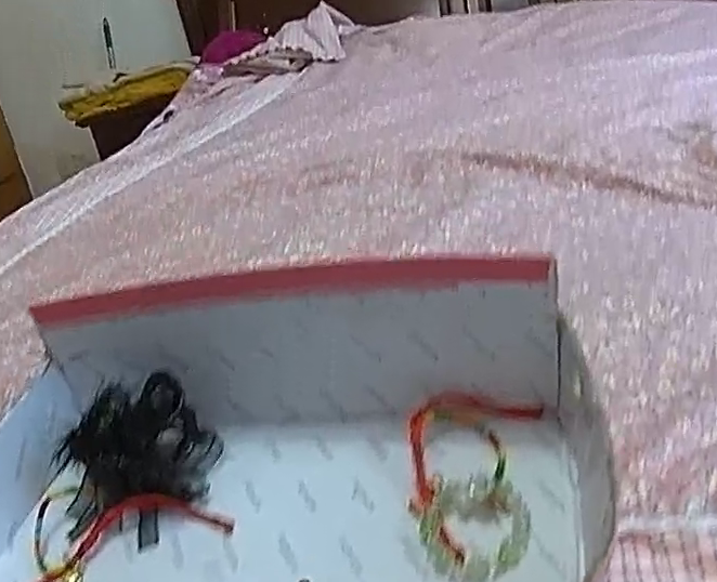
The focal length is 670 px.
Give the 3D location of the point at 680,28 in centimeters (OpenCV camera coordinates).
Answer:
(74.2, -65.1, 134.7)

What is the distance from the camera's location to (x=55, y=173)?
2.489 m

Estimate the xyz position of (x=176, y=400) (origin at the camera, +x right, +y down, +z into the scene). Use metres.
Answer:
(-0.089, 0.052, 0.314)

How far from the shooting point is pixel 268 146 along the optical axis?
0.954 m

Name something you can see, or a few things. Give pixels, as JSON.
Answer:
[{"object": "pale green bead bracelet", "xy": [477, 527]}]

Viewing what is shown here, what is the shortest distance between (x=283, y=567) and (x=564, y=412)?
14.3cm

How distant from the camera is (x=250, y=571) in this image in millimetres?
247

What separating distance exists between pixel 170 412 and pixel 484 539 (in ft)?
0.524

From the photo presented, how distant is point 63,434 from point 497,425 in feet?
0.778

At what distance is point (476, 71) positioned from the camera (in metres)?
1.230

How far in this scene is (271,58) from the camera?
5.079ft

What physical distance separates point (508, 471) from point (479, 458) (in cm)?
1.6

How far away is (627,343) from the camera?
0.350m

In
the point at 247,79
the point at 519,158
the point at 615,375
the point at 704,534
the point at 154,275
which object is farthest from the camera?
the point at 247,79

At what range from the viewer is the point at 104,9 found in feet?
6.934

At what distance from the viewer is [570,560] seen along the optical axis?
0.223 m

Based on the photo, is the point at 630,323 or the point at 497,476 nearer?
the point at 497,476

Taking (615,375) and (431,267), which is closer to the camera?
(431,267)
